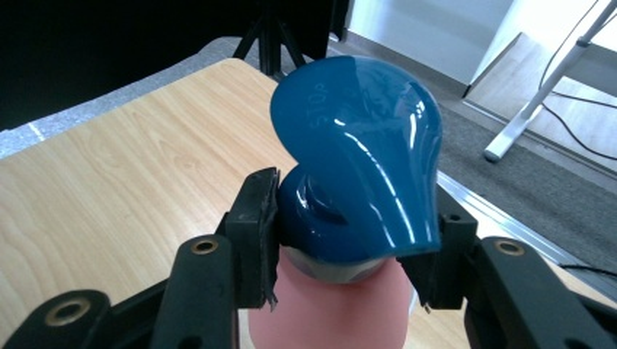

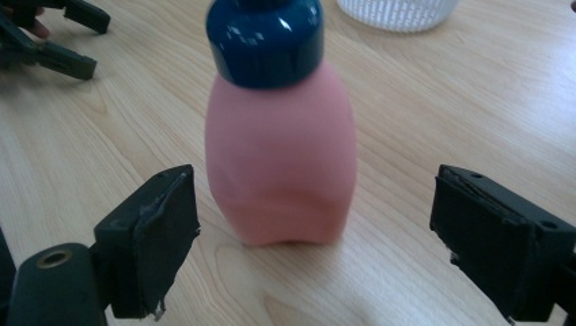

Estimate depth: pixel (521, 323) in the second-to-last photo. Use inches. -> Approximately 1.9 in.
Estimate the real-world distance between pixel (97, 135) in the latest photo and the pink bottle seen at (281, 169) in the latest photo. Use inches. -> Approximately 8.2 in.
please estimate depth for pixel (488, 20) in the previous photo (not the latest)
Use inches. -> Approximately 50.4 in.
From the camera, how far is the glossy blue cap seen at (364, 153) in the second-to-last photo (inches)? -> Approximately 2.4 in.
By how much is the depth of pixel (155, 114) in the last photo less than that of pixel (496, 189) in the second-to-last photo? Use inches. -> 37.3 in.
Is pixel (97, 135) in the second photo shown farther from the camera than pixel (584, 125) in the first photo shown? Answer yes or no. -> No.
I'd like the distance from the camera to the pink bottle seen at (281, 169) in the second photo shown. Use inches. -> Approximately 4.4 in.
